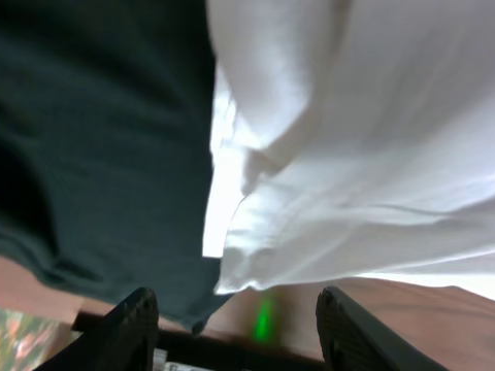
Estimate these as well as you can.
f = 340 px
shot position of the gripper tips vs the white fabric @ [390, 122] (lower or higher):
lower
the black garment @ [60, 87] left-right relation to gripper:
left
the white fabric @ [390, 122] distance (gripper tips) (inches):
3
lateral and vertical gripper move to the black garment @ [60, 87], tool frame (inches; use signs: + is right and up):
-3, 2
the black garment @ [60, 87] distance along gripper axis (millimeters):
61
